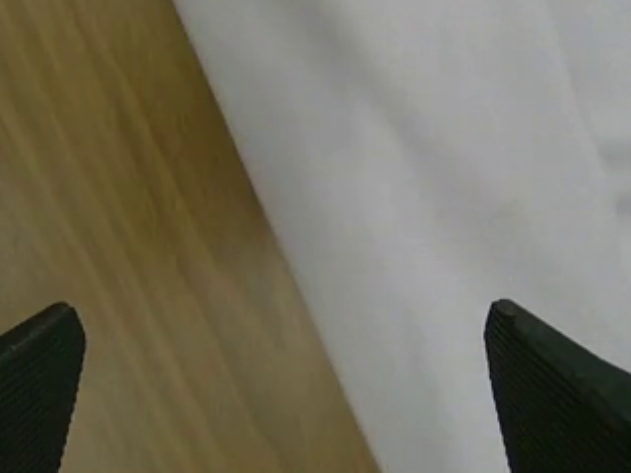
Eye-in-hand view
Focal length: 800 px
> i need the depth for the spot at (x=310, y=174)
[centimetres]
22.1 cm.
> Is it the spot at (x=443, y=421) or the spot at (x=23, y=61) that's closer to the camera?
The spot at (x=23, y=61).
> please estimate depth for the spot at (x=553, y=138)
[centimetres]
23.4 cm.
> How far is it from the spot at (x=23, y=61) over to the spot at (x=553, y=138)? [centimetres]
15.0 cm.
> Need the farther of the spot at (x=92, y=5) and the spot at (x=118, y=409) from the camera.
The spot at (x=118, y=409).
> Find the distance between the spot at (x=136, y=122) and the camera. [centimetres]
21.3 cm.
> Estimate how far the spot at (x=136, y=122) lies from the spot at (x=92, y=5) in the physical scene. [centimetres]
3.2 cm.
